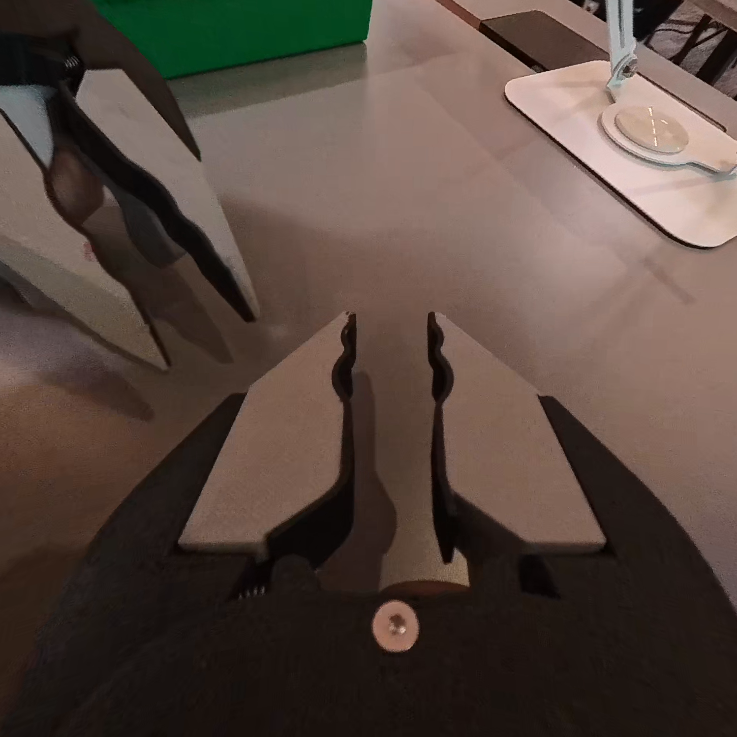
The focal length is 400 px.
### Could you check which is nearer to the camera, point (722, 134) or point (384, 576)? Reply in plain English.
Pretty sure it's point (384, 576).

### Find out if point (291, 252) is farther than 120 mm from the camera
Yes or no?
Yes.

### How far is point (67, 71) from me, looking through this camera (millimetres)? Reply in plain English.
Somewhere near 142 mm.

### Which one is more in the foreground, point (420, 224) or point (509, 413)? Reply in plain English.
Point (509, 413) is in front.

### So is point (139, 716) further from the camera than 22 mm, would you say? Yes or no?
Yes.

